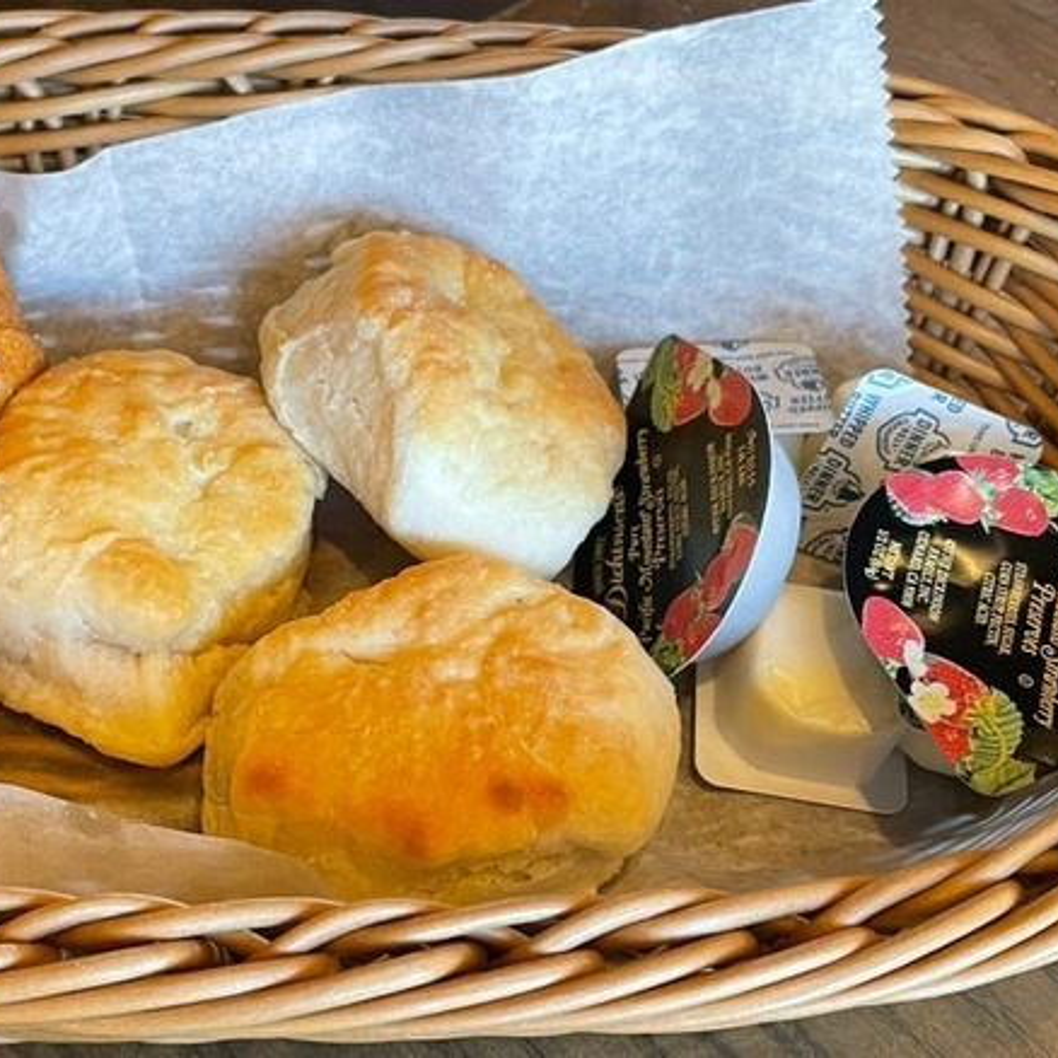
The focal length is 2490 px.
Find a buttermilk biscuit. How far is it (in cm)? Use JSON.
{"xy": [445, 740], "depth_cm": 31.8}
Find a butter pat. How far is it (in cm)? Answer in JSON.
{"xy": [803, 711], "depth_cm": 34.4}
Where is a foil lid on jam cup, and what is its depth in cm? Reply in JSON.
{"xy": [1015, 614], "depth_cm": 33.5}
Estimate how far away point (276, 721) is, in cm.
32.3
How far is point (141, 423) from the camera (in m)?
0.359
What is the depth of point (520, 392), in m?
0.355
